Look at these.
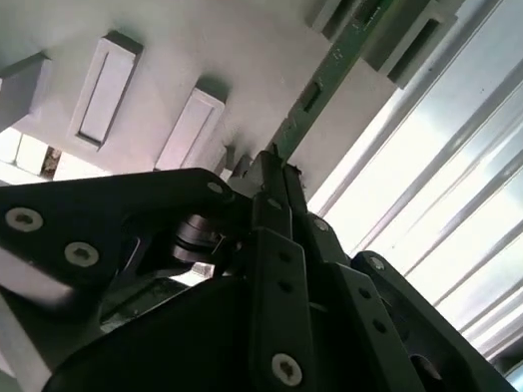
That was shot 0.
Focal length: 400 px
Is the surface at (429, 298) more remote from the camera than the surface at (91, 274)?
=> Yes
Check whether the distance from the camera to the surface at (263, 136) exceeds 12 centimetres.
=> Yes
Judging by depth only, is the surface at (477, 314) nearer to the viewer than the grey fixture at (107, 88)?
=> No
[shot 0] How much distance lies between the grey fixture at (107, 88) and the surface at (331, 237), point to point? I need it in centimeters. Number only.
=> 13.4
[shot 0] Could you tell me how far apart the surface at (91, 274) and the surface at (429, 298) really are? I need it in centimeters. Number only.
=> 27.9
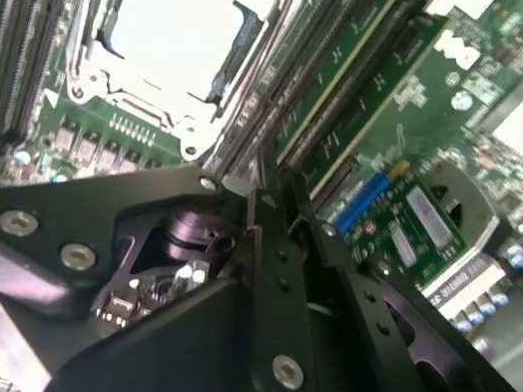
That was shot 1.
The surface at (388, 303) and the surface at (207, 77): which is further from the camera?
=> surface at (207, 77)
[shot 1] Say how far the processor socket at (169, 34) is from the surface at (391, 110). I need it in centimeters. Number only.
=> 10.1
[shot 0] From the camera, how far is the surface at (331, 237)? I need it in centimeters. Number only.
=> 12.8
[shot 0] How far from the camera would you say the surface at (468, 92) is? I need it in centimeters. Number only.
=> 21.3
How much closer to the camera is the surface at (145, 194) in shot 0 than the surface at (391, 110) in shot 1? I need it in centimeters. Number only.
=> 8.2
